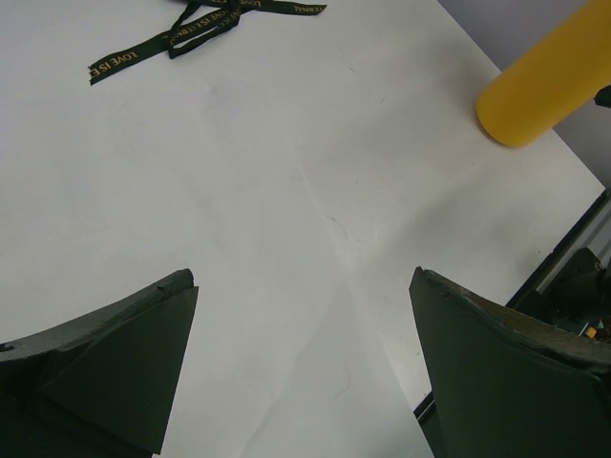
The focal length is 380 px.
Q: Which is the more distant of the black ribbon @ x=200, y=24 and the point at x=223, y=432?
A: the black ribbon @ x=200, y=24
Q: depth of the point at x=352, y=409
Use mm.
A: 410 mm
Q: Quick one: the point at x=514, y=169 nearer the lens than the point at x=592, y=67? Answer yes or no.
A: no
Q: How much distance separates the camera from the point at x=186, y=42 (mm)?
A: 513 mm
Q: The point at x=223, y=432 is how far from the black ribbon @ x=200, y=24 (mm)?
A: 526 mm
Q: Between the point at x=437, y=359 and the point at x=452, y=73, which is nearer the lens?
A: the point at x=437, y=359
